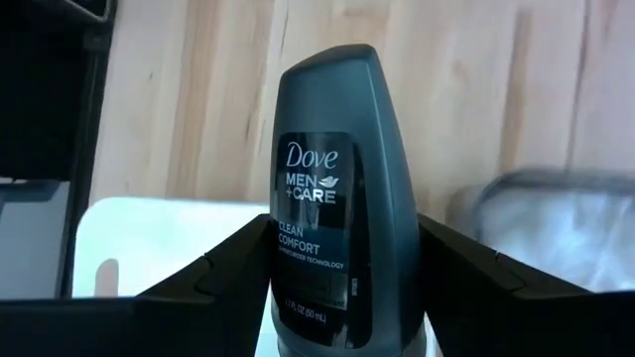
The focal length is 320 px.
How far is the dark grey Dove tube at (342, 188) from me, looking through this camera? Measure in centimeters. Leave out the unit.
8.0
Tell me how far into the scene the point at (119, 154) sits, measured from the camera. Measure in centimeters. Leave out the unit.
27.0
what depth is the point at (553, 281) at
Measure in centimeters. Leave out the unit.
6.2
is the point at (574, 125) more distant from the lens than the point at (308, 299)
yep
Which is further off, the point at (548, 338) or the point at (206, 131)?
point at (206, 131)
